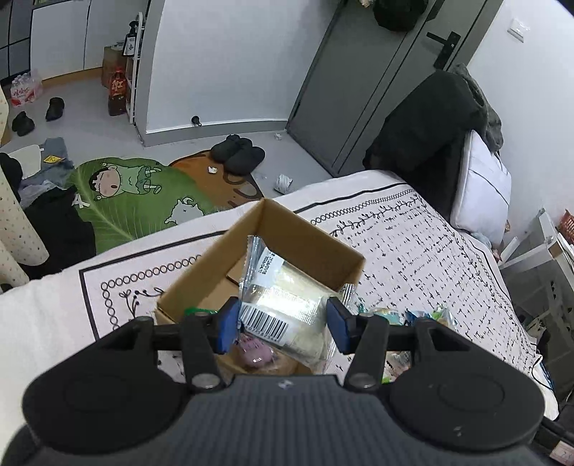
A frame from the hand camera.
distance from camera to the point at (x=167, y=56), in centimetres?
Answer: 86.2 cm.
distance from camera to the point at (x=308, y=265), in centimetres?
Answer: 36.9 cm.
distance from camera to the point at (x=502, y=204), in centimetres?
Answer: 66.9 cm.
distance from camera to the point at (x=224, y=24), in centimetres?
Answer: 87.7 cm.
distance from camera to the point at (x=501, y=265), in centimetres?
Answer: 70.0 cm.
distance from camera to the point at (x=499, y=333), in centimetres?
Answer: 43.9 cm.
